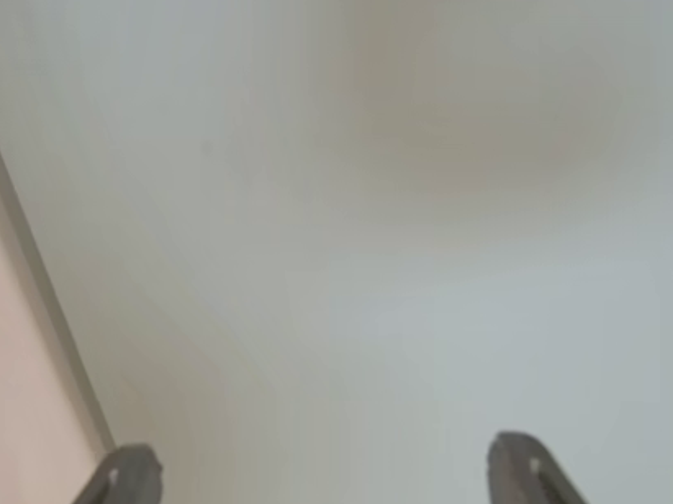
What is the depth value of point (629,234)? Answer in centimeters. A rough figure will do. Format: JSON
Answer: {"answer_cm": 29}
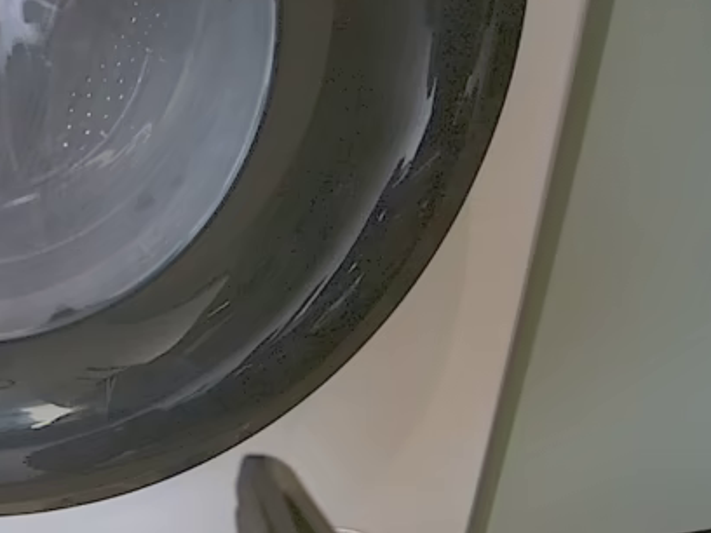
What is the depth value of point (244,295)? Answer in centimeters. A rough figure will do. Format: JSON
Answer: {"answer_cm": 43}
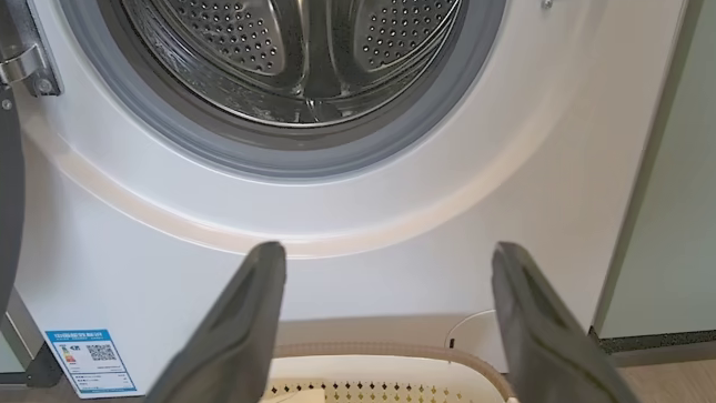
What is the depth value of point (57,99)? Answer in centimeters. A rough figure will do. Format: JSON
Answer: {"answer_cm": 44}
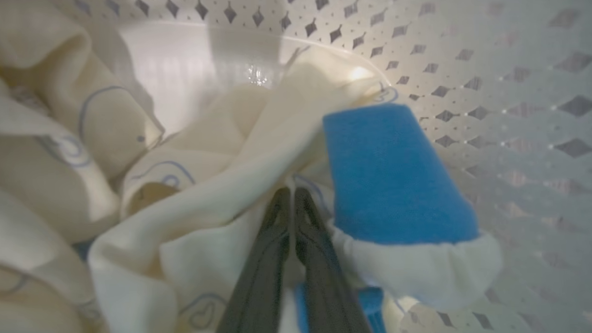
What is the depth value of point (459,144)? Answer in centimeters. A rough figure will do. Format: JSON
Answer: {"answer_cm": 15}
